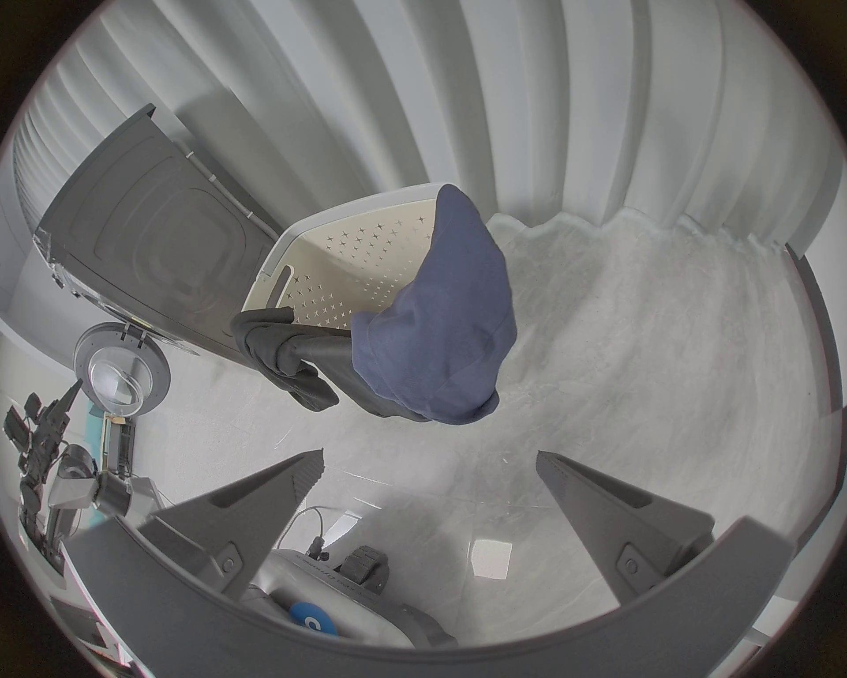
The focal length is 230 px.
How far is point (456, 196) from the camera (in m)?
0.208
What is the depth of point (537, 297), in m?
0.564
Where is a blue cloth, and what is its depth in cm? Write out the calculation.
Location: (430, 354)
Opposite edges: (396, 402), (500, 251)
Apparent span = √((500 − 396)² + (402 − 251)²) = 183 px
Actual span ≈ 16.9 cm
Depth = focal length × actual span / apparent span = 230 × 16.9 / 183 = 21.2 cm
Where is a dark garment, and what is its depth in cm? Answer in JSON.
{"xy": [275, 344], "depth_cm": 29.0}
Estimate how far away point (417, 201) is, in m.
0.328
